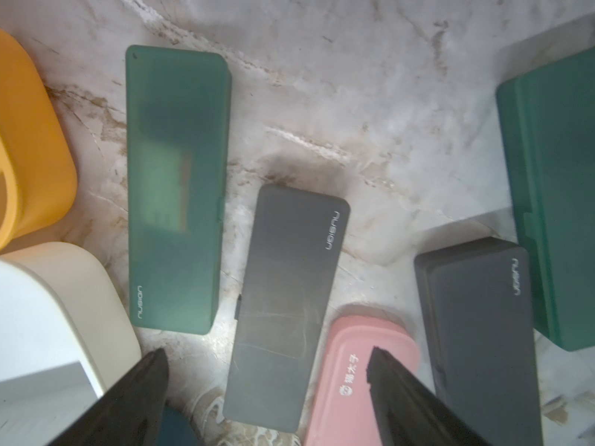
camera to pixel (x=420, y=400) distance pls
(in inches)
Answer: 2.9 inches
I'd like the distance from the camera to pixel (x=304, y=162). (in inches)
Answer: 8.0 inches
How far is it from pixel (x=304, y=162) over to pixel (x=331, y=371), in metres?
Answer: 0.172 metres
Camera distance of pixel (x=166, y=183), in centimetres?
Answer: 17.7 centimetres
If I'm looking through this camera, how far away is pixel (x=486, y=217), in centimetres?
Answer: 21.9 centimetres
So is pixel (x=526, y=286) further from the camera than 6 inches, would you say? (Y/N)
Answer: Y
